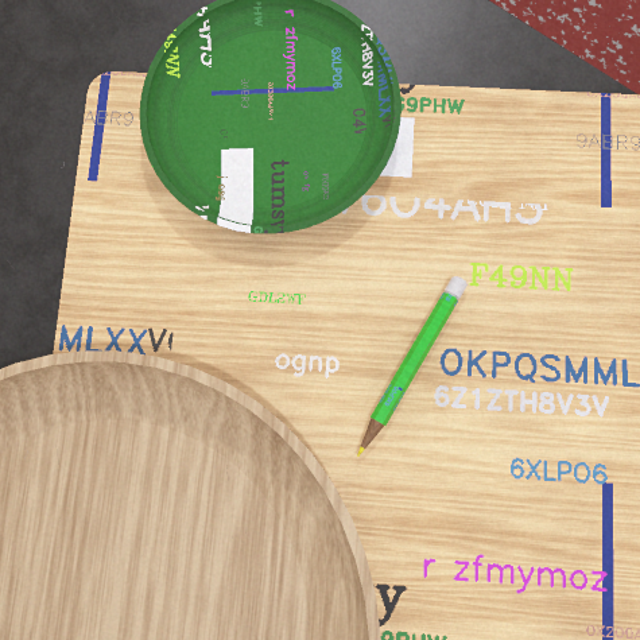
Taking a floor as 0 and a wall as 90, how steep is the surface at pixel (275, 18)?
Approx. 30°
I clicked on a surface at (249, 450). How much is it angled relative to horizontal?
Approx. 23°
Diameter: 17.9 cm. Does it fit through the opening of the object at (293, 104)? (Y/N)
N
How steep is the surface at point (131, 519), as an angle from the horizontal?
Approx. 0°
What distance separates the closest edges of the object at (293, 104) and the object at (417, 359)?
Approx. 5.9 cm
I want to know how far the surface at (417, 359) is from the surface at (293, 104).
Approx. 14.5 cm
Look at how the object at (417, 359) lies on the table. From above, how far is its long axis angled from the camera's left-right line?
Approx. 59°
